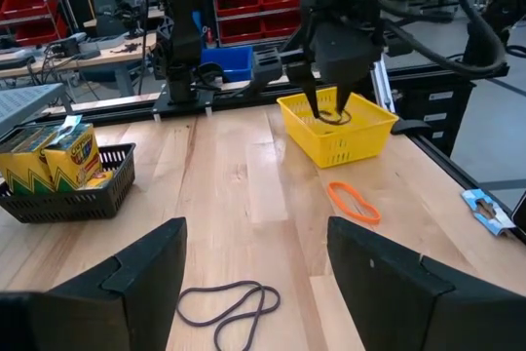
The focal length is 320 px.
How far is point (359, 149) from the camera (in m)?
0.415
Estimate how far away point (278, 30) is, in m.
3.641
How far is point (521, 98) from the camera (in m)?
2.295
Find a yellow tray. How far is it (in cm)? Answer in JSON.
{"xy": [337, 145], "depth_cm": 40.4}
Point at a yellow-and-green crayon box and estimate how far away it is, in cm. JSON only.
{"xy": [18, 159], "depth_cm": 35.6}
